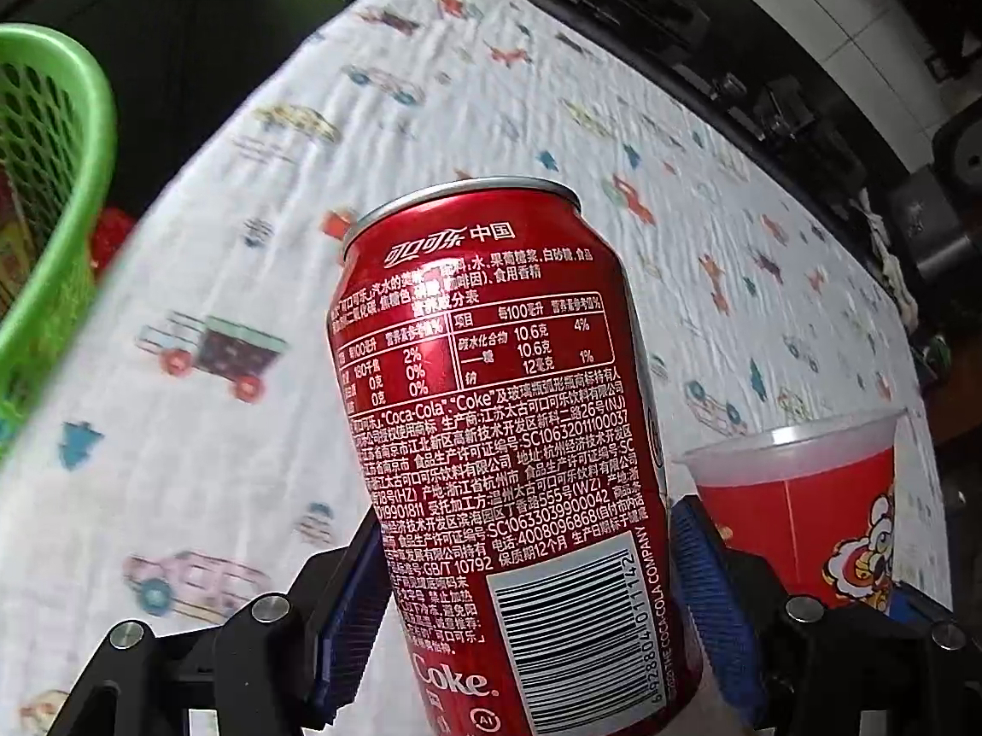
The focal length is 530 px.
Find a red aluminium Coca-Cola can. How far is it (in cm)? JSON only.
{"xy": [509, 466], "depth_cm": 7.9}
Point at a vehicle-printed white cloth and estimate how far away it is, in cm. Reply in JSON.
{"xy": [210, 263], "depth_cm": 18.2}
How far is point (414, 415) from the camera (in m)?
0.08
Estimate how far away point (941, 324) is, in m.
0.89
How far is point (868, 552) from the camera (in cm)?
14.0
